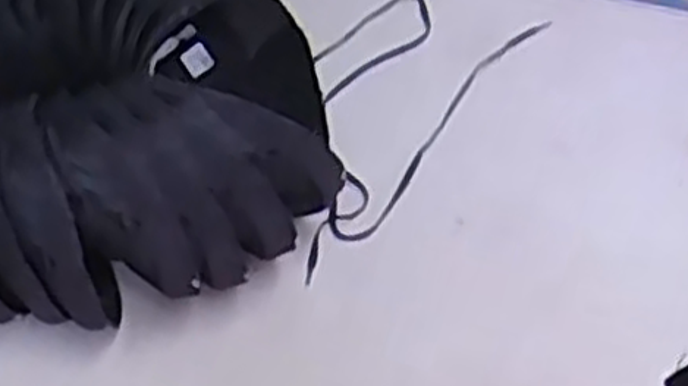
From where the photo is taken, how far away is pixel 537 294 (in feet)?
3.51

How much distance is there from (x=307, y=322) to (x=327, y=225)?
0.11 m

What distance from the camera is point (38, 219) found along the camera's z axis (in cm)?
94.3

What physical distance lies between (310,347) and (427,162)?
244mm

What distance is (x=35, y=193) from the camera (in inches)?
37.07

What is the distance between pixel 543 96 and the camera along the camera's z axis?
119.7cm

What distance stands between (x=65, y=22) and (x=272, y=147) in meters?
0.26

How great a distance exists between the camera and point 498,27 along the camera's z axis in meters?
1.35

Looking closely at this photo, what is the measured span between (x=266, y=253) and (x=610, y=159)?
40.0 centimetres

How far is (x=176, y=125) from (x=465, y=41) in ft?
1.65

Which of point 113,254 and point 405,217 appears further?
point 405,217

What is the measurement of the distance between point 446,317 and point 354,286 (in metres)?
0.10

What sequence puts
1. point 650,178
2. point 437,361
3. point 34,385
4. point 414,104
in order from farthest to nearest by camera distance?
point 414,104 > point 650,178 > point 437,361 > point 34,385

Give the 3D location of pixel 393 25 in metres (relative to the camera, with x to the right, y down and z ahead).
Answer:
(0.060, -0.204, 1.294)

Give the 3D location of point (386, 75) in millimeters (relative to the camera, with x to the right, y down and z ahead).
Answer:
(50, -139, 1259)

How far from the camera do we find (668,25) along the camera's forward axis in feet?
4.47

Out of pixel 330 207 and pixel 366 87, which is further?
pixel 366 87

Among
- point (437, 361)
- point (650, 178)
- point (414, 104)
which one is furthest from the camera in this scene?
point (414, 104)

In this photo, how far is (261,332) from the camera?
39.22 inches

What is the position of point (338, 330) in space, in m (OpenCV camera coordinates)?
(-0.006, 0.133, 1.022)

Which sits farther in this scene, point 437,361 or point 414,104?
point 414,104

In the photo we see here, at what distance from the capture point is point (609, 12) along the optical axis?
4.498 feet

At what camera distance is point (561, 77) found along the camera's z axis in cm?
122.0
